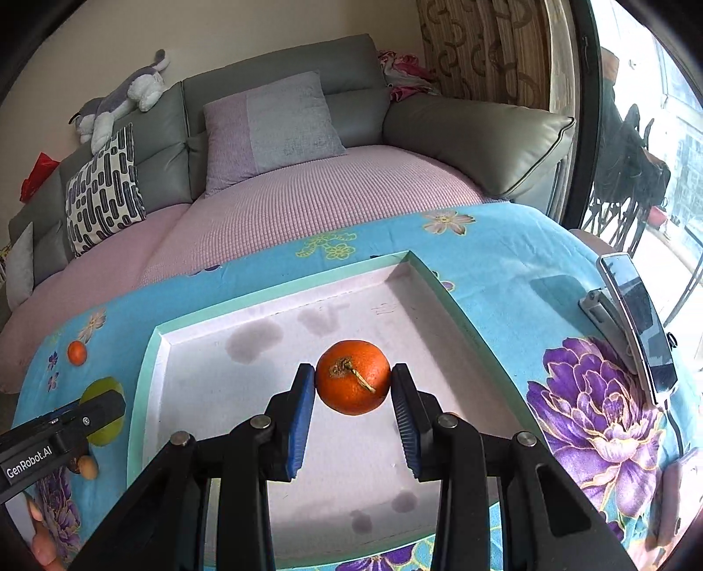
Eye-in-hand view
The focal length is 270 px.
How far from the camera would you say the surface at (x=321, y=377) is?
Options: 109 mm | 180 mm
109 mm
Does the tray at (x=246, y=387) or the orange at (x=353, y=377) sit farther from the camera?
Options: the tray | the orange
the tray
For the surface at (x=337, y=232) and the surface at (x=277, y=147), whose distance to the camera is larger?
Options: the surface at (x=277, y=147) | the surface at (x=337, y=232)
the surface at (x=277, y=147)
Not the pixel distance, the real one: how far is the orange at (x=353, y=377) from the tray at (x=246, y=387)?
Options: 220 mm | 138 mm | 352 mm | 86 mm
138 mm
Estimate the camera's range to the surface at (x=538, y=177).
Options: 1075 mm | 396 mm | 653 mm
396 mm
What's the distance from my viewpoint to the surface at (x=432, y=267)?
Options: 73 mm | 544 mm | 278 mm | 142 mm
278 mm
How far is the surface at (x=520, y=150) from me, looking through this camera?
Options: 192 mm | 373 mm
373 mm
